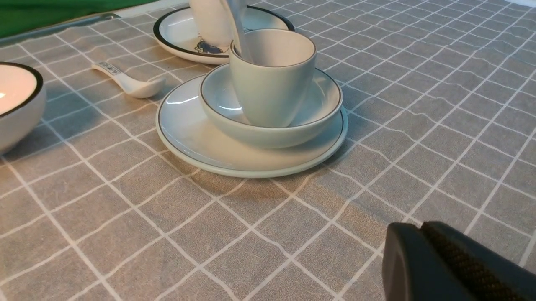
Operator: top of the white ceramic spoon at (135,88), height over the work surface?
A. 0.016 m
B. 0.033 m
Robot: A.
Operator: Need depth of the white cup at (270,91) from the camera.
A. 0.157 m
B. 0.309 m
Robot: B.
